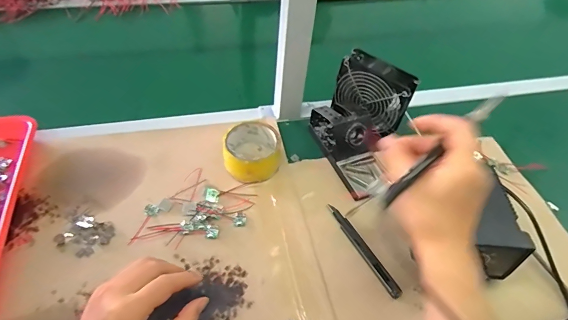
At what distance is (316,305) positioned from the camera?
1.476ft

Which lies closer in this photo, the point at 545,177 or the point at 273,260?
the point at 273,260

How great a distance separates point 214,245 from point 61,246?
0.192 metres

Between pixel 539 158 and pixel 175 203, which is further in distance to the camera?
pixel 539 158

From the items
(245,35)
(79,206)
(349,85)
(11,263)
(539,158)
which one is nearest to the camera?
(11,263)

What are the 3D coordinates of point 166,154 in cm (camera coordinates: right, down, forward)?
(-18.5, -0.9, 58.0)

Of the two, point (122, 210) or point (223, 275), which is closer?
point (223, 275)

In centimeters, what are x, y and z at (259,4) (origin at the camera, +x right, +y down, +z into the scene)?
(-6.8, -42.0, 99.7)

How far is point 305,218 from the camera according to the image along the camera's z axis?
0.532 meters

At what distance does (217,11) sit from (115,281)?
78.4 cm

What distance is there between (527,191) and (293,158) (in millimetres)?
366

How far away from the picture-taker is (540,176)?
64.5 centimetres

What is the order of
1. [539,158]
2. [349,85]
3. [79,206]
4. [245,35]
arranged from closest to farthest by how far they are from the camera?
[79,206], [349,85], [539,158], [245,35]

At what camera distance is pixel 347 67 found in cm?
59.7

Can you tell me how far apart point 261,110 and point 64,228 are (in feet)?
1.184

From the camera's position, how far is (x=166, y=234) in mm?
492

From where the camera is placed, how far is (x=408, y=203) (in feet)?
1.124

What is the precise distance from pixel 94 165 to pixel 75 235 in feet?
0.383

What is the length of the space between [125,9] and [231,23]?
0.257m

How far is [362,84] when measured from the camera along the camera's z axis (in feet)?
1.967

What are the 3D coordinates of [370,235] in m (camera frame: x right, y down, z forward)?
(0.123, 0.107, 0.521)

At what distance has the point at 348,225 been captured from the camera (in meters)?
0.530

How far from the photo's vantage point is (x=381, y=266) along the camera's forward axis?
0.487 metres
